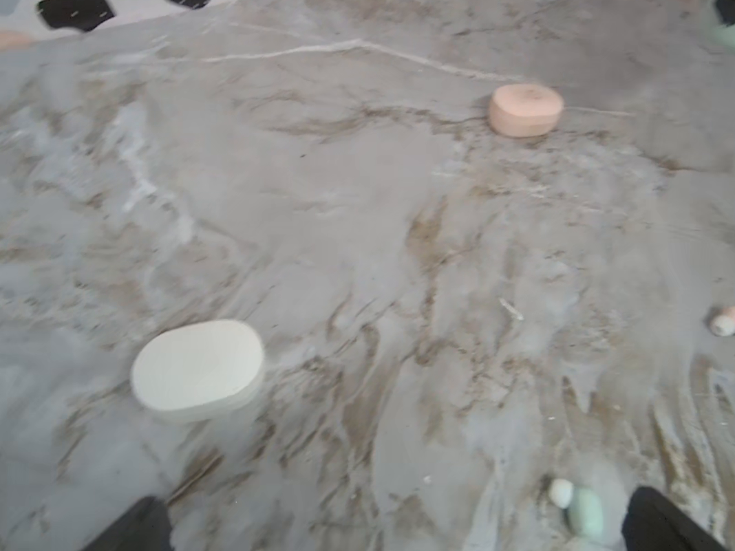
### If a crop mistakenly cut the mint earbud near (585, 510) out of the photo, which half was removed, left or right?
Right

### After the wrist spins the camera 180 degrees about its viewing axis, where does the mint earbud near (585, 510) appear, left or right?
Left

